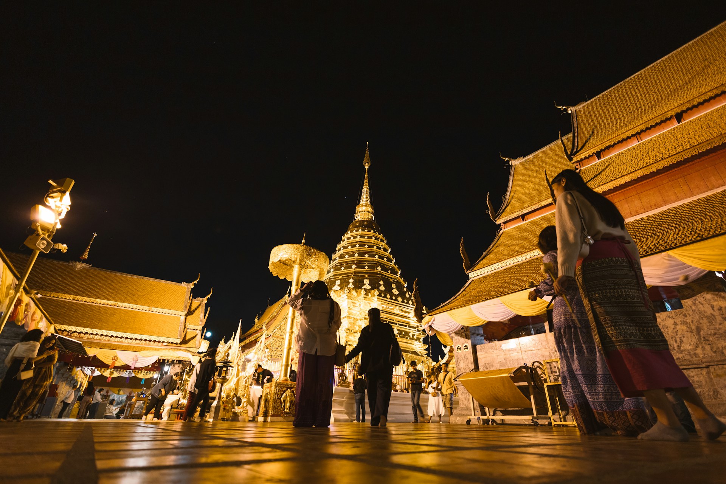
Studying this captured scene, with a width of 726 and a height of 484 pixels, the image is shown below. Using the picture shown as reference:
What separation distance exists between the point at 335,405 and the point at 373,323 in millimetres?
6403

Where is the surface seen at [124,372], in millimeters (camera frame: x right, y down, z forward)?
(-13581, 7430, 18938)

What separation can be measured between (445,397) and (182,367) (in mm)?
12373

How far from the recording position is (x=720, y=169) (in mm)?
6672

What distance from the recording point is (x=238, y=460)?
39.7 inches

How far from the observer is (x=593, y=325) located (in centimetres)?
214

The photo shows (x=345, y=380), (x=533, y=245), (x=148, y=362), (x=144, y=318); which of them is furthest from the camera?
(x=144, y=318)

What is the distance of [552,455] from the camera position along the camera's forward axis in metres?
1.18

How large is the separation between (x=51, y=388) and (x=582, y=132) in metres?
24.0

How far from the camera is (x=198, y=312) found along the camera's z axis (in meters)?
23.9

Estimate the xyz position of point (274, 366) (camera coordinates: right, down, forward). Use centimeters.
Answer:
(-522, 736, 1967)

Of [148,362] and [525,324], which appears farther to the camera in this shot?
[148,362]

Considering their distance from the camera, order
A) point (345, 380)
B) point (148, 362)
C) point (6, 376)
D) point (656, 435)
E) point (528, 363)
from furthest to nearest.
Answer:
point (148, 362), point (345, 380), point (528, 363), point (6, 376), point (656, 435)

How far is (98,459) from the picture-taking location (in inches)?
37.4

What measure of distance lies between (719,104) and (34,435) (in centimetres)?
1264

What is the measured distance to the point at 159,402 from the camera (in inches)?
356

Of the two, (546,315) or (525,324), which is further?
(525,324)

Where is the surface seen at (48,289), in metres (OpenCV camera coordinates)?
(-19.12, 2.89, 20.25)

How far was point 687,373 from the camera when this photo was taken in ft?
16.9

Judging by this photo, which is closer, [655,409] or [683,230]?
[655,409]

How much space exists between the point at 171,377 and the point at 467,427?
810cm

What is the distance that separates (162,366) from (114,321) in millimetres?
3914

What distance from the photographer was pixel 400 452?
1.27 metres
